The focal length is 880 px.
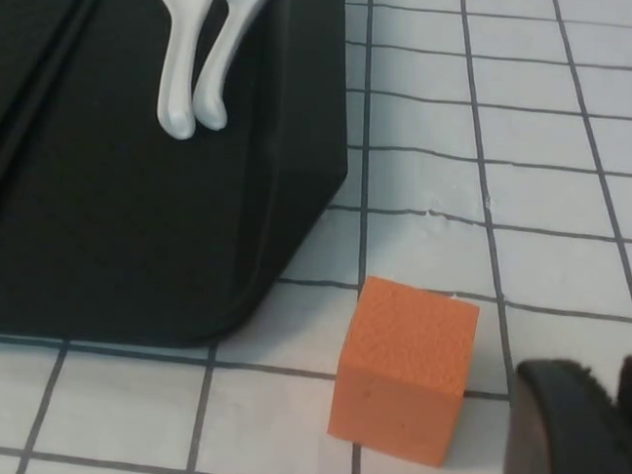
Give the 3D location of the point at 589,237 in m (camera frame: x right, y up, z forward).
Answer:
(0.101, 0.000, 0.341)

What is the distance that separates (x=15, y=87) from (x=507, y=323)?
22.5 centimetres

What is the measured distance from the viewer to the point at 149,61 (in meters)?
0.40

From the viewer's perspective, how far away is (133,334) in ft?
0.90

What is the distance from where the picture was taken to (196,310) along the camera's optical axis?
0.29 m

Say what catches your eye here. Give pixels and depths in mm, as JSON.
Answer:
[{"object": "orange cube", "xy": [406, 369], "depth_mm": 242}]

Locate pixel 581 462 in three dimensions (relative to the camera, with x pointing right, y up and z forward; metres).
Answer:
(0.026, -0.022, 0.092)

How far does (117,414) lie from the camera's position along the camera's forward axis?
263 millimetres

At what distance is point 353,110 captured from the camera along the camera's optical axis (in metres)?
0.39

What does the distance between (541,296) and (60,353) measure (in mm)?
164

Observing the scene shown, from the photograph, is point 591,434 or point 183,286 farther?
point 183,286

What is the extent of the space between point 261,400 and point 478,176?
14.2cm

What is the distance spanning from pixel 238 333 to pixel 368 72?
6.58 inches

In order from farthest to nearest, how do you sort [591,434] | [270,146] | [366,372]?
[270,146], [366,372], [591,434]

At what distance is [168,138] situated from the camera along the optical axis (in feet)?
1.17

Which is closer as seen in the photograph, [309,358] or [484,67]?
[309,358]

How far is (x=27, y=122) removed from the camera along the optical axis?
354 millimetres

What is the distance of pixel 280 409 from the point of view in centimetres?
27.1
